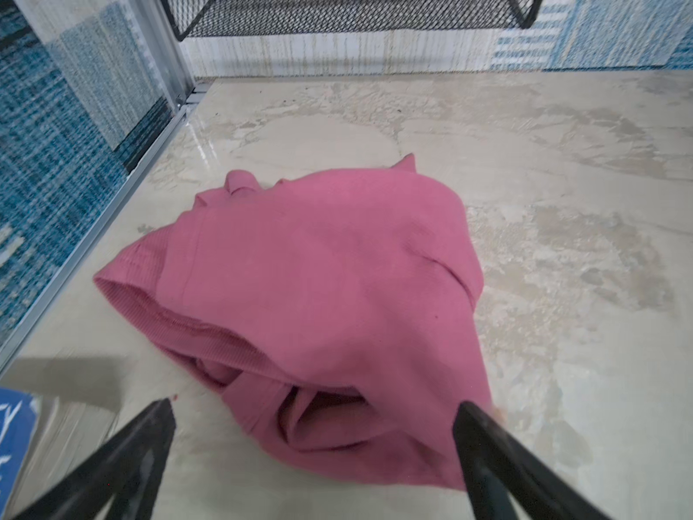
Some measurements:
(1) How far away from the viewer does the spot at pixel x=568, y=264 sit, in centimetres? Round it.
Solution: 22
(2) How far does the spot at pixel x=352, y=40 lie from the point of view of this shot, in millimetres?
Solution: 378
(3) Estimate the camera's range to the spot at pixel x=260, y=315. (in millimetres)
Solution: 134
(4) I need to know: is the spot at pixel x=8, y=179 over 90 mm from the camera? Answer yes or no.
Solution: Yes.
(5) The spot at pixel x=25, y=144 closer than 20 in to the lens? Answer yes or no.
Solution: Yes.
